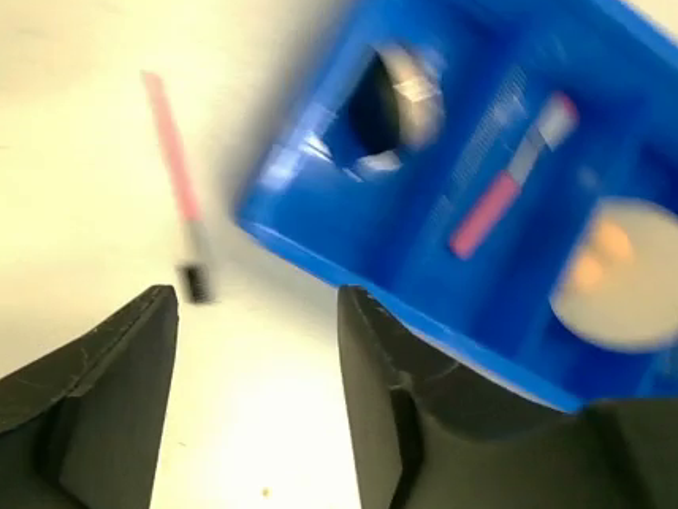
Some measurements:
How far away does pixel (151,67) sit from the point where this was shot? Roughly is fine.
33 centimeters
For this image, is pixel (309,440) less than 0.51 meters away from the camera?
Yes
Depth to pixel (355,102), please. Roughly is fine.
33 centimeters
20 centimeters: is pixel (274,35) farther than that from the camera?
Yes
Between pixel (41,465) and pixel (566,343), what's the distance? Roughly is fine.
39 centimeters
